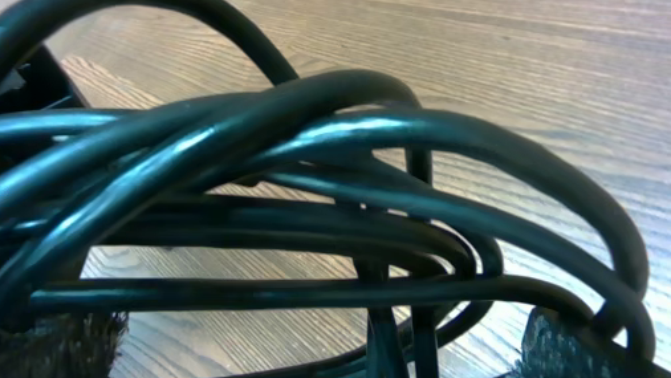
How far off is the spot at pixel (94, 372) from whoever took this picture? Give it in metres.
0.086 metres

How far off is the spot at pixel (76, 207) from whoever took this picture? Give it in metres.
0.062 metres

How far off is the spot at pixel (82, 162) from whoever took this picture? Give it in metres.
0.060 metres

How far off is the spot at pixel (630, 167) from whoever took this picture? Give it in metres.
0.288 metres

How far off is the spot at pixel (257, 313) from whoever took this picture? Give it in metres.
0.361 metres

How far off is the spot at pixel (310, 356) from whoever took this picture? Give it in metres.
0.327 metres

